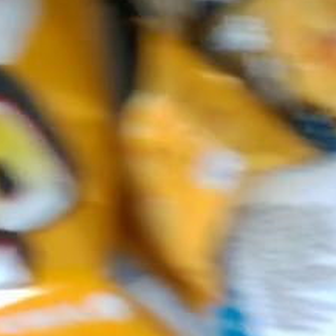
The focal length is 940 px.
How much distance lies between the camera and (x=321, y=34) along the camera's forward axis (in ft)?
1.01

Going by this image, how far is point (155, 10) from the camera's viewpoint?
0.33 m

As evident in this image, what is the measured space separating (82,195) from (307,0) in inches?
3.85

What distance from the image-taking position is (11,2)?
0.30 m

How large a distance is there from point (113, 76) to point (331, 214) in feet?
0.29

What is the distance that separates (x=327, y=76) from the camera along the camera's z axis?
307 mm

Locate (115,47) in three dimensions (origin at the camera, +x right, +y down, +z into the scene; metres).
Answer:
(-0.019, -0.044, 0.337)

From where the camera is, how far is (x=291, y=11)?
0.31 meters

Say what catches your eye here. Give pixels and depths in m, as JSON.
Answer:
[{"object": "chip bag", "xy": [324, 106], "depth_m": 0.307}]

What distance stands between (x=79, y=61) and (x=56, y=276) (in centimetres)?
7.1

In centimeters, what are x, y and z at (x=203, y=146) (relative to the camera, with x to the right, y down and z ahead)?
(1.2, -0.7, 31.6)

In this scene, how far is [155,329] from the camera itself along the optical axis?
320 millimetres

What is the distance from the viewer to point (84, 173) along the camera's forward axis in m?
0.31

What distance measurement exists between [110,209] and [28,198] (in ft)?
0.10

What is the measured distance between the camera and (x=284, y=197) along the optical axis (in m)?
0.31
